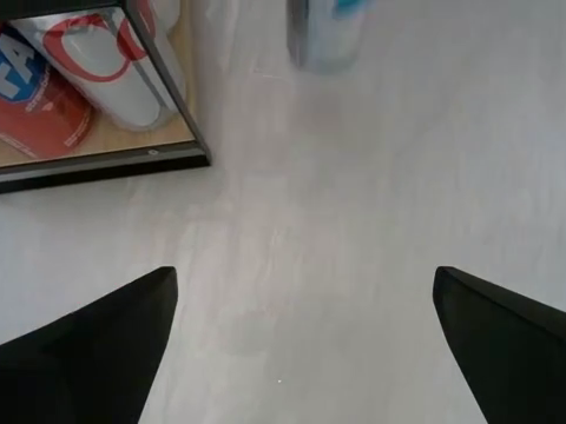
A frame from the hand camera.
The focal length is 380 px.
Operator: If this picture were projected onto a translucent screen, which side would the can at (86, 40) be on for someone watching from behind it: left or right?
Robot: right
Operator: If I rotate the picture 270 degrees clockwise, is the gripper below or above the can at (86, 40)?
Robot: above
